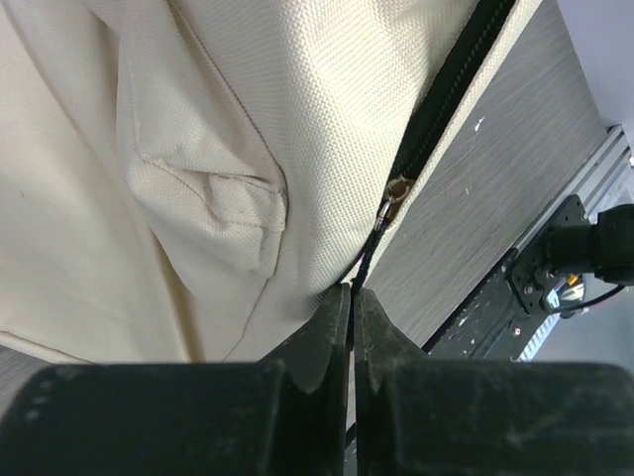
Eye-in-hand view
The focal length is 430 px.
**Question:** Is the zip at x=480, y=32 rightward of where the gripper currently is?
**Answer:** Yes.

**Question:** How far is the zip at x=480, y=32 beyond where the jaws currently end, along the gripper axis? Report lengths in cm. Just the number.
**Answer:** 4.3

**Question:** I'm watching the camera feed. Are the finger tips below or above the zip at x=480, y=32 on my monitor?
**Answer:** Below.

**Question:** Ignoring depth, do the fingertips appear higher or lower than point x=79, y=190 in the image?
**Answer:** Lower.

